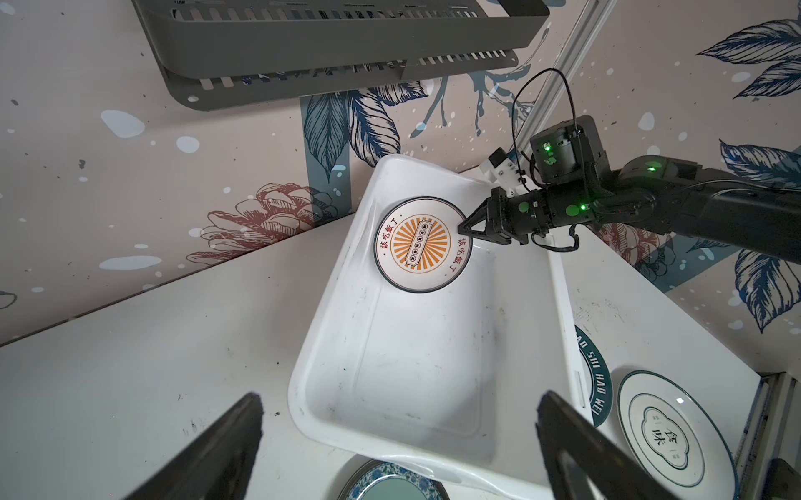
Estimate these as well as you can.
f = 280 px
Operator: How far is the white sunburst plate at <418, 245> laterally from where the fingertips are?
A. 4.3 centimetres right
B. 4.3 centimetres left
Robot: A
Operator: Would the hand remain short of the white sunburst plate at <418, 245> following a 20 centimetres forward move along its axis?
A. Yes
B. No
Robot: A
